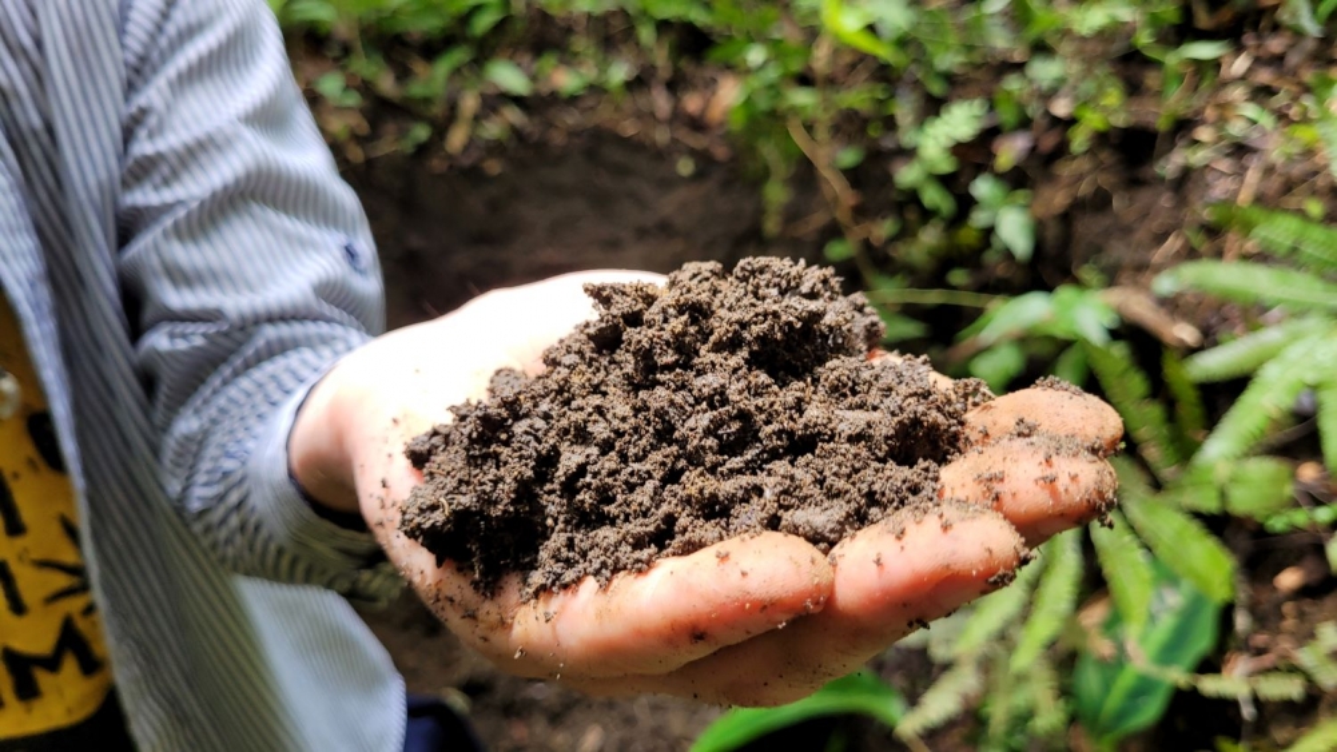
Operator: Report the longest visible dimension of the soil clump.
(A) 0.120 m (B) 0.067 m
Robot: (A) 0.120 m
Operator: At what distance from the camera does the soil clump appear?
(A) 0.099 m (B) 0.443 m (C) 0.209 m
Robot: (C) 0.209 m
